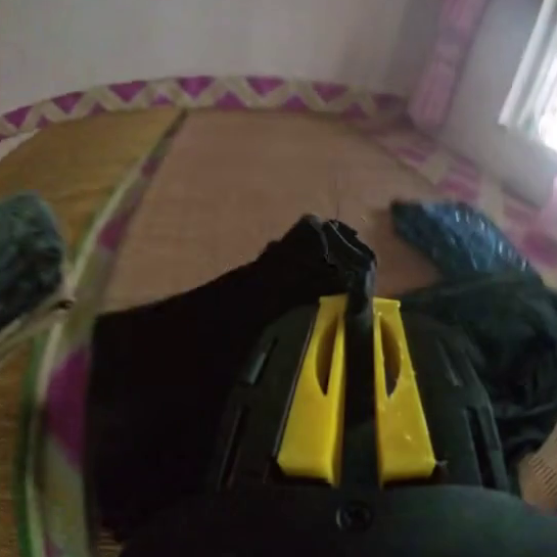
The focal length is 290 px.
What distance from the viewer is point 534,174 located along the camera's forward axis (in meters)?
1.04

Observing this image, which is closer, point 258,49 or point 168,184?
point 168,184

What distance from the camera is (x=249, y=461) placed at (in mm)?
63

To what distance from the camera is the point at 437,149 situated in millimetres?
1445

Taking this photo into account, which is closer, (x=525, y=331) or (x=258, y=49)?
(x=525, y=331)

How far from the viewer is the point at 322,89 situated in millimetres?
1690

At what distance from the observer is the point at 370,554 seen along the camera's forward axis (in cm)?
3.5

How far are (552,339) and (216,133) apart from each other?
1358 mm

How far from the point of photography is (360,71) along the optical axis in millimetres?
1607

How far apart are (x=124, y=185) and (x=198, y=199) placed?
0.27 m

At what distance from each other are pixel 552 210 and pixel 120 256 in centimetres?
129.3

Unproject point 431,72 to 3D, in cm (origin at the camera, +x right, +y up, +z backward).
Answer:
(85.8, 134.4, -138.8)

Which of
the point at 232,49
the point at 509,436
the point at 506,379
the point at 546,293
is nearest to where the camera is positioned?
the point at 509,436

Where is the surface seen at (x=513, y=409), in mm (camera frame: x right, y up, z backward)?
(307, -181, -275)

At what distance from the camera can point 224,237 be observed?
62.0cm

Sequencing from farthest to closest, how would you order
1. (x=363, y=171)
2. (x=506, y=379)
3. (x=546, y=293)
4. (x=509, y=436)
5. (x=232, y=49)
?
1. (x=232, y=49)
2. (x=363, y=171)
3. (x=546, y=293)
4. (x=506, y=379)
5. (x=509, y=436)

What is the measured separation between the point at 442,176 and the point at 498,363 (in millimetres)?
1018

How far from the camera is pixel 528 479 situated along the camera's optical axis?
0.22m

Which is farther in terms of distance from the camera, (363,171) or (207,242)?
(363,171)

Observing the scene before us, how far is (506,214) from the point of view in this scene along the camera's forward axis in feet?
2.91

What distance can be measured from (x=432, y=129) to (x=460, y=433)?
209.7 cm

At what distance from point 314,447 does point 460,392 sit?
4.3 centimetres

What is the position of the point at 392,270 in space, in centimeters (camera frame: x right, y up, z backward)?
(23.3, 1.8, -56.1)
